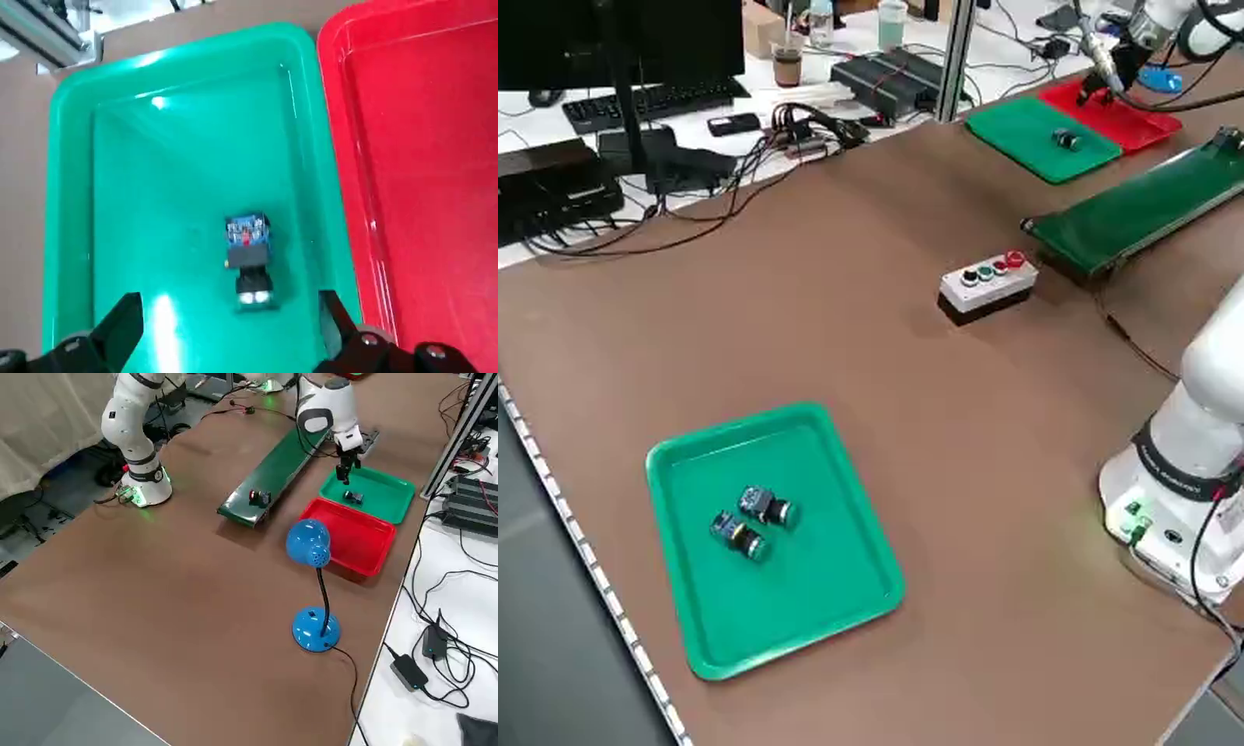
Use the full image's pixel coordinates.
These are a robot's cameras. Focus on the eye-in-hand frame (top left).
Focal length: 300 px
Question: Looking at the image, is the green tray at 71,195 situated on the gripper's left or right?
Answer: Left.

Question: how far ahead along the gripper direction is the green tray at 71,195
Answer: 13.7 cm.

